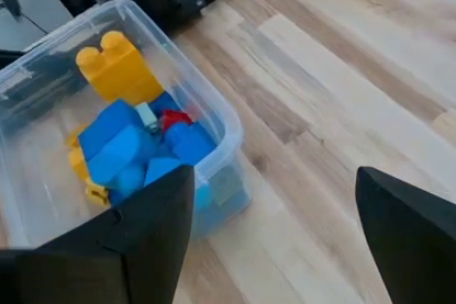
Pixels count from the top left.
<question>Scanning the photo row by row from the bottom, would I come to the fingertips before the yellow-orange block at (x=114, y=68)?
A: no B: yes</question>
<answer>B</answer>
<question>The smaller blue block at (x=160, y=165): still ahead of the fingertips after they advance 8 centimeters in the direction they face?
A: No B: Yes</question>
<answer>B</answer>
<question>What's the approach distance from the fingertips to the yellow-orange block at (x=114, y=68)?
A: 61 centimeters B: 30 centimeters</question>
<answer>B</answer>
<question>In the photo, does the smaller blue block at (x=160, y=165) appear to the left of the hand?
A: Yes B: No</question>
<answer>A</answer>
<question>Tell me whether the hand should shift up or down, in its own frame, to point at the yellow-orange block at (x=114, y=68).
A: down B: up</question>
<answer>A</answer>
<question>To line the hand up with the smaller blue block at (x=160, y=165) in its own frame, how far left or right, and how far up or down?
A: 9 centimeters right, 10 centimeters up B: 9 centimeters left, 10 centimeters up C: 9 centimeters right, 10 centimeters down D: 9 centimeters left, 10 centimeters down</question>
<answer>D</answer>
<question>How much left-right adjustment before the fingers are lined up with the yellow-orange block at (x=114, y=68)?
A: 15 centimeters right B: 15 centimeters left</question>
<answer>B</answer>
